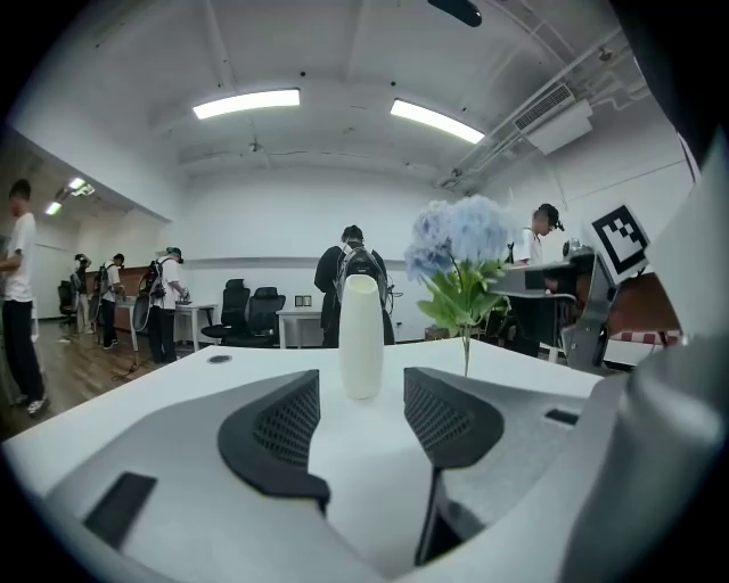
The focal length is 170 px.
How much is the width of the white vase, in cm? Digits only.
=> 6.4
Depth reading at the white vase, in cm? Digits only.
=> 24.5
